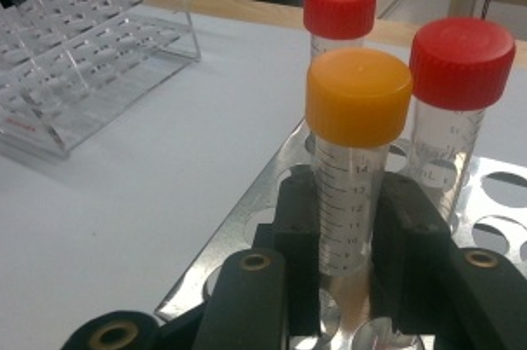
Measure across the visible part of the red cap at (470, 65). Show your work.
True size ≈ 2.0 cm
Opposite edges: (412, 54), (509, 73)
Apparent size = sqrt((509 - 412)^2 + (73 - 54)^2) = 99 px
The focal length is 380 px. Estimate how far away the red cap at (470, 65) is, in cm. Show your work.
Depth = focal length * true size / apparent size = 380 * 2.0 / 99 = 7.7 cm
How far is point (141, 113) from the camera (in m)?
0.300
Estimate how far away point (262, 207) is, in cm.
13.1
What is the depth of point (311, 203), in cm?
8.5
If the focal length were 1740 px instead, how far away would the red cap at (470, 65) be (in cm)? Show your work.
Depth = focal length * true size / apparent size = 1740 * 2.0 / 99 = 35.2 cm
